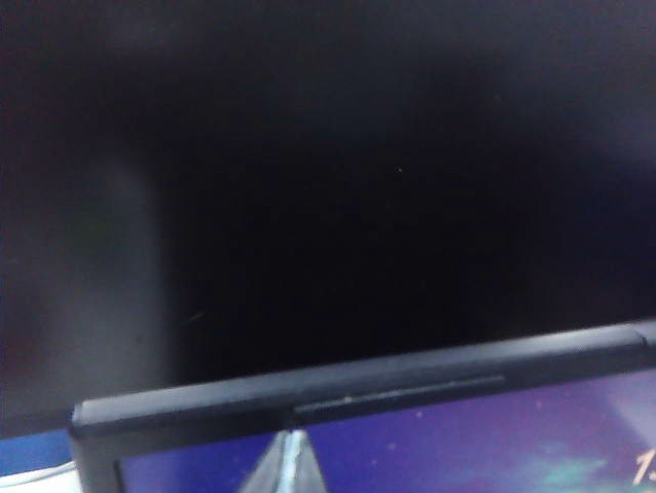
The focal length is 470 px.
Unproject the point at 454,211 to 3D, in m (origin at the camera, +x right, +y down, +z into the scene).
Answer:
(0.074, -0.020, 0.270)

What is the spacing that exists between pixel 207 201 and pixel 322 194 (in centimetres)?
5.8

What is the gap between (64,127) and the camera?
19.8 cm

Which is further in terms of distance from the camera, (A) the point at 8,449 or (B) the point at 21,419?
(A) the point at 8,449

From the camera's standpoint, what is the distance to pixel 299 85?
0.717 feet

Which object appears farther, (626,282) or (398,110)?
(626,282)

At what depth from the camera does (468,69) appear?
23.9 centimetres

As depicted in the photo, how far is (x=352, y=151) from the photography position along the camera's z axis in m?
0.238

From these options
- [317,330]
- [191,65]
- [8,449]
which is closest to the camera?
[191,65]

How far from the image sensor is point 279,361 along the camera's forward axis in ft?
0.909

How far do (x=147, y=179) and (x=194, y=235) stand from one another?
3.4 cm

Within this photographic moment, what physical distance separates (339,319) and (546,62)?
7.15 inches

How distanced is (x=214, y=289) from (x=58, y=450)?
26.3 cm

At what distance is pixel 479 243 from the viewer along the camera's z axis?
28.4 cm

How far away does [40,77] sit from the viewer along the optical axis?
0.189m

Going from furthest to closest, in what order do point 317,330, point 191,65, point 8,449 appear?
point 8,449 → point 317,330 → point 191,65

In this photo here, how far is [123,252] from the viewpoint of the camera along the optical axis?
0.741 ft

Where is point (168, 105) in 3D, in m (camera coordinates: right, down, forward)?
(-0.070, -0.061, 0.206)

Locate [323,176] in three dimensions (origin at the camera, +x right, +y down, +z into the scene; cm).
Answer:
(-0.2, -3.6, 23.9)

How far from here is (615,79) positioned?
0.266m

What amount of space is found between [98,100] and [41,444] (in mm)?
322

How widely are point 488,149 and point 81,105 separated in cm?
20.2

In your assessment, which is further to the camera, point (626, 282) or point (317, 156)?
point (626, 282)
